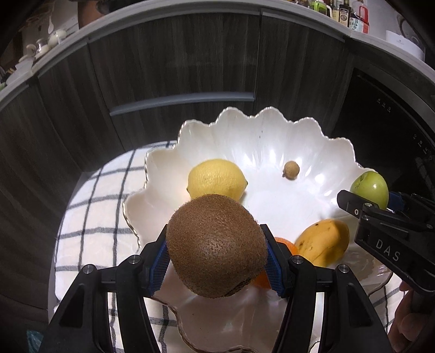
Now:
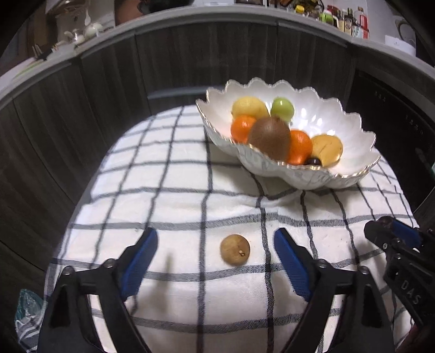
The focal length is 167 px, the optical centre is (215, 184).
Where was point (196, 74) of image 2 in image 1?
[160, 82]
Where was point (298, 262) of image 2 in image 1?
on the gripper
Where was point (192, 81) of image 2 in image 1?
[156, 91]
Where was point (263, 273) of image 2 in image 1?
out of view
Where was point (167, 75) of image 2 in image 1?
[128, 87]
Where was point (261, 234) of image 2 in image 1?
out of view
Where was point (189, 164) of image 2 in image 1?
hidden
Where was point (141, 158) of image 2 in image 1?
[87, 257]
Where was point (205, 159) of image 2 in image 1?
hidden
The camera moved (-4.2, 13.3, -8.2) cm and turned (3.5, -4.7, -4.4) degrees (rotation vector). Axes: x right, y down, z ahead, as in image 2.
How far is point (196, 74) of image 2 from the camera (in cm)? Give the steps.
Match in image 1: (160, 82)
Lens distortion: too large to triangulate
Estimated depth ~ 60.7 cm
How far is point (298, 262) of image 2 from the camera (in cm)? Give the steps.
Match in image 1: it moves with the camera, so can't triangulate
Estimated depth ~ 7.0 cm
